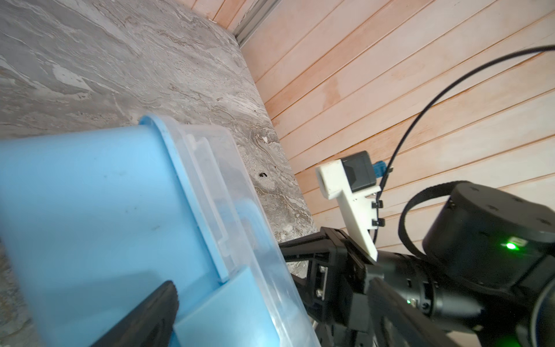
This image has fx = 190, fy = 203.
Please tell me the depth of the point at (435, 169) as seen from the camera. In millimeters, please.
Answer:
462 millimetres
is the point at (299, 221) nearer to camera compared to the point at (169, 162)
(Y/N)
Answer:
N
I'd like to know the distance between the point at (367, 114) and the point at (109, 25). In millimeters, please.
Answer:
541 millimetres
What is the range offset of the point at (367, 114) behind the point at (109, 25)? In millimeters, please.
Answer:
220 millimetres
Checking: how far is the point at (281, 93) from my camera right now? In millimeters, please.
Answer:
615 millimetres
